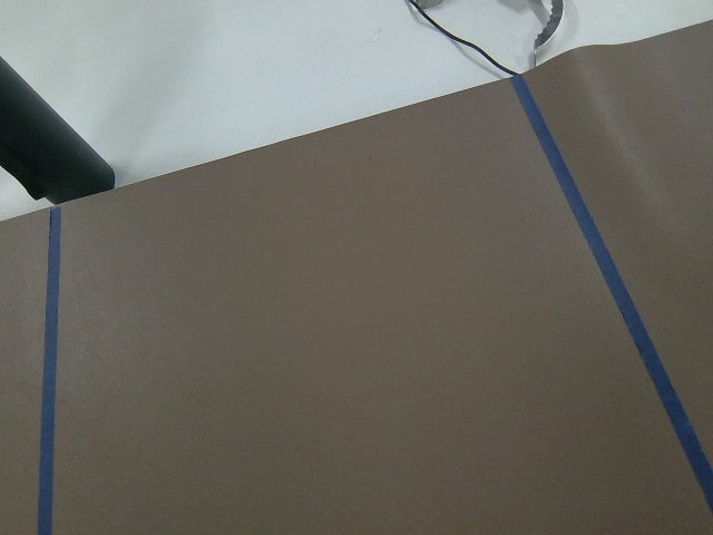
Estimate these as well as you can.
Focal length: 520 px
distant one of the spot at <194, 88>, the spot at <305, 421> - The spot at <194, 88>
the spot at <46, 44> behind the spot at <270, 354> (depth) - 12.6 inches
the spot at <216, 372> depth estimate - 14.3 inches
range the spot at <194, 88> to the spot at <467, 241> - 16.2 inches
the spot at <467, 241> camera range - 14.7 inches
real distance the spot at <46, 44> to the spot at <216, 372> - 22.9 inches
sensor-to-spot at <293, 324> distance - 14.5 inches
